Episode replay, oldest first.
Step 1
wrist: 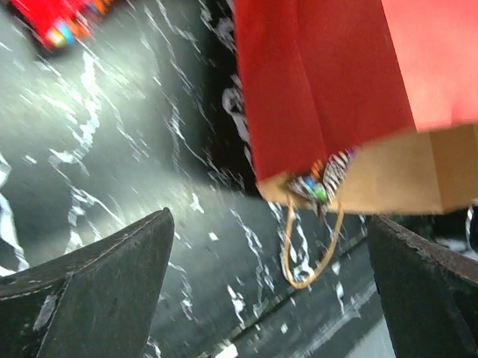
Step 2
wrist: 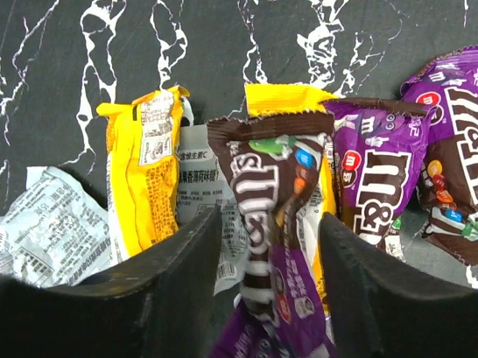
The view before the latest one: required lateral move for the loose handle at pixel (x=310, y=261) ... right
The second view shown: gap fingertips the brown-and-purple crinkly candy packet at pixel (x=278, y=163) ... 2.4 centimeters
